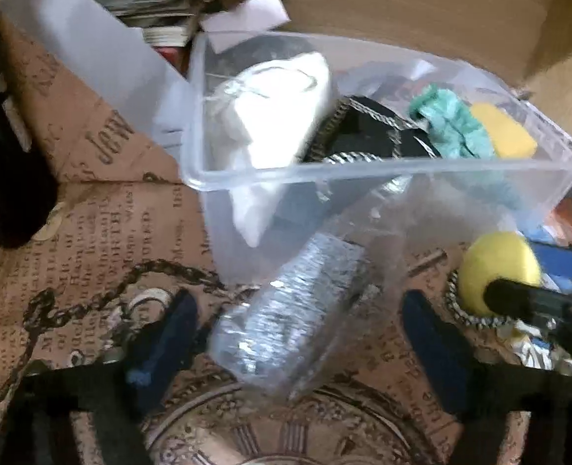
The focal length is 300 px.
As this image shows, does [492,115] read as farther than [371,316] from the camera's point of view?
Yes

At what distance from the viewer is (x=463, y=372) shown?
64 mm

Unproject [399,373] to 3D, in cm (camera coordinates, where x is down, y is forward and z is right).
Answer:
(6.6, 12.4, 5.2)

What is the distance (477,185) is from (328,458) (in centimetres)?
13.7

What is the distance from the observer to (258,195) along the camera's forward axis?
3.76 inches

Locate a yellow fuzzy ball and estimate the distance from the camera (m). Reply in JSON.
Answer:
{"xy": [497, 270], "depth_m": 0.123}

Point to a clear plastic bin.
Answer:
(379, 173)

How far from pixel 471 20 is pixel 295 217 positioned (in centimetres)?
41.2

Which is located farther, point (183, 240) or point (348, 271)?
point (183, 240)

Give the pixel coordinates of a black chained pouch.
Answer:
(364, 131)

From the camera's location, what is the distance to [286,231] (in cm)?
11.7

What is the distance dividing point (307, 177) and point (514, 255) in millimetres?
115

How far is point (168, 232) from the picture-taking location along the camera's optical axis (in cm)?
16.5

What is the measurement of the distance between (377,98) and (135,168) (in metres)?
0.249

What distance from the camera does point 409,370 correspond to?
0.125m

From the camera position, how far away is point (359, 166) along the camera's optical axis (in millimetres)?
97

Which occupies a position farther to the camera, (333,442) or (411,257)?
(411,257)

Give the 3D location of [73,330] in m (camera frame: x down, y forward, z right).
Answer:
(0.050, 0.117, -0.105)

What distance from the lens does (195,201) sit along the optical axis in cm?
18.1

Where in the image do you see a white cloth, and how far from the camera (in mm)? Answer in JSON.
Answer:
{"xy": [272, 111], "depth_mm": 140}

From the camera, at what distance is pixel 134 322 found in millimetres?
128
